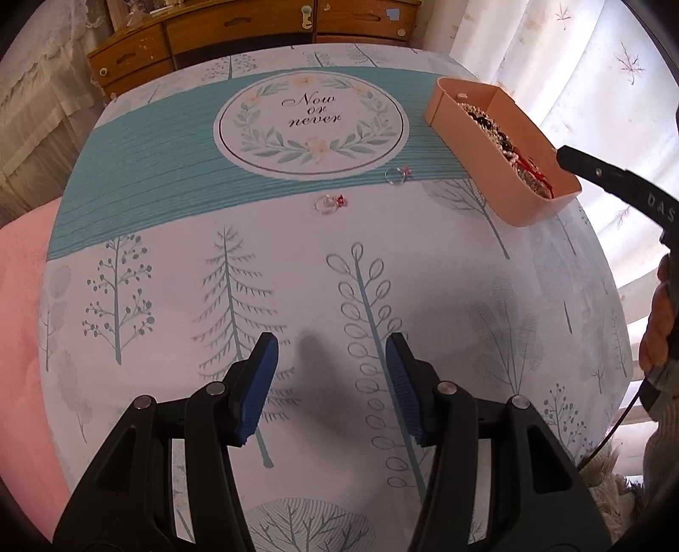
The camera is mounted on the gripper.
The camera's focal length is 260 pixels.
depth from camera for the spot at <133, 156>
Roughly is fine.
about 208 mm
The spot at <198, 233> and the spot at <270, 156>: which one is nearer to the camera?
the spot at <198, 233>
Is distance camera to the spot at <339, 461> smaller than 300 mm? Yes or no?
yes
